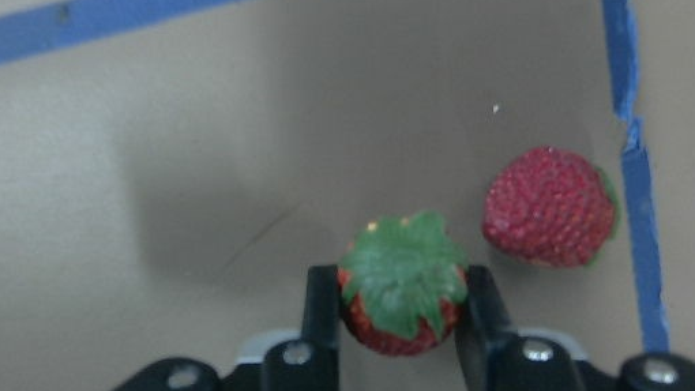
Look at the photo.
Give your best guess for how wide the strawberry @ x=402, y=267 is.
2.8 cm

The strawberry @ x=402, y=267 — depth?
14.1 cm

